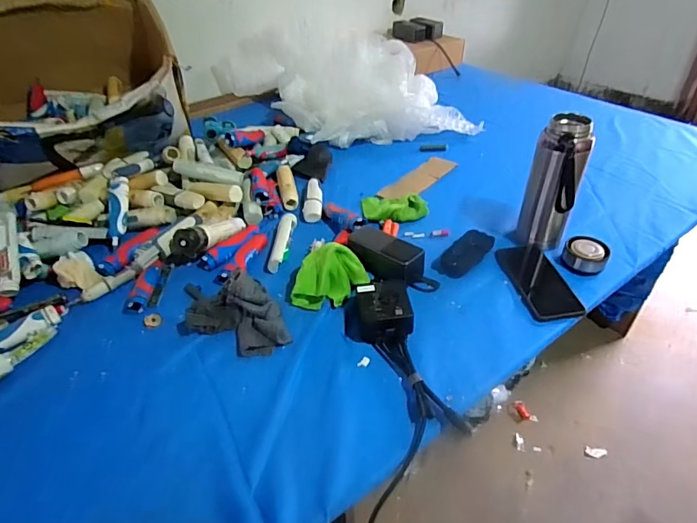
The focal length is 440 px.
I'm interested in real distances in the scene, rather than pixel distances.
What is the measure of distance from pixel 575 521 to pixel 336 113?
1.09 metres

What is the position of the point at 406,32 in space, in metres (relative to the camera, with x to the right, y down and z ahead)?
(0.202, -0.794, 1.540)

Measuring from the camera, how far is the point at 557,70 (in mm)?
2122

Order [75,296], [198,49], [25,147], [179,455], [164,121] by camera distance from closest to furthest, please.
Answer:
[179,455]
[75,296]
[25,147]
[164,121]
[198,49]

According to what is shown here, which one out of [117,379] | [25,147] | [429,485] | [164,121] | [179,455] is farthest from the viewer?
[429,485]

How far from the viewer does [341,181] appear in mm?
965

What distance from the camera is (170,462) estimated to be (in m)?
0.51

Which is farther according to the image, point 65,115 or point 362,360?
point 65,115

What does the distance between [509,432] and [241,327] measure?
0.85 meters

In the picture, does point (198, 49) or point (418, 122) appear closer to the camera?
point (418, 122)

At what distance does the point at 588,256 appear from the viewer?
0.71 meters

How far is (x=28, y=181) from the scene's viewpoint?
0.92 meters

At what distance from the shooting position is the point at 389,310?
611mm

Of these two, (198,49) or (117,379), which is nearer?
(117,379)

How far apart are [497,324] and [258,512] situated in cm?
39.1

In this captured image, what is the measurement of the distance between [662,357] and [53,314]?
59.90 inches

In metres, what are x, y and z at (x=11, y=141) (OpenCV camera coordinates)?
(-0.605, -0.215, 0.796)

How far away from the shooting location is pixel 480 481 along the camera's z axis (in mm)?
1077

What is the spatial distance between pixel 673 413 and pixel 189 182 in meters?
1.35

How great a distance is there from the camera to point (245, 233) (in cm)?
80.9

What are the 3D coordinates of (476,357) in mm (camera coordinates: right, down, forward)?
(171, 129, 595)

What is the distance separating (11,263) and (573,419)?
1295 millimetres

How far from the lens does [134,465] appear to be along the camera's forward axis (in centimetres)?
51.2
